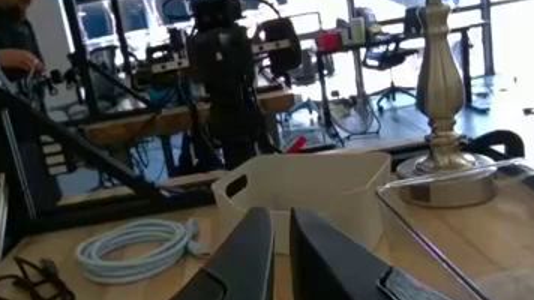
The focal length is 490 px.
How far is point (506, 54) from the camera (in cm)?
439.3
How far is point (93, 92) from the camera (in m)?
2.079
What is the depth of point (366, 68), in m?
4.341
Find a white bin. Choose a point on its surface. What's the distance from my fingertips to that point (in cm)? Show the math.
Where the fingertips would meet: pixel (293, 234), depth ≈ 10.9 cm
White bin: pixel (327, 183), depth ≈ 64.1 cm
Forward = object depth - fingertip depth = 64.1 - 10.9 = 53.2 cm
Right of the fingertips ≈ 9.6 cm
Down from the fingertips ≈ 2.5 cm
Total distance = √(forward² + right² + down²) = √(53.2² + 9.6² + 2.5²) = 54.1 cm
